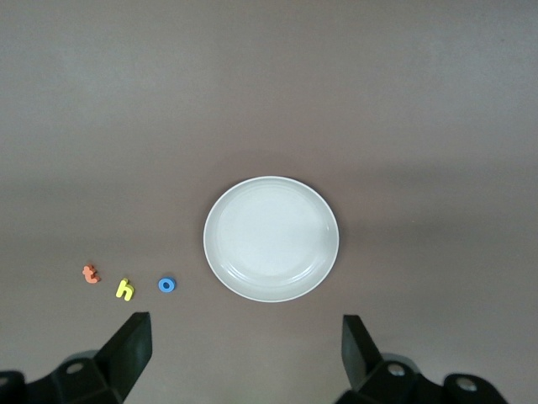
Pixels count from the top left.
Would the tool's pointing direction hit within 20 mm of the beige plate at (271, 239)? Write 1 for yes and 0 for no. 0
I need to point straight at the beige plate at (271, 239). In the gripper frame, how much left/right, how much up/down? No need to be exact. right 14 mm / down 33 mm
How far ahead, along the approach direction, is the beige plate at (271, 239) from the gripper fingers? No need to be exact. 330 mm
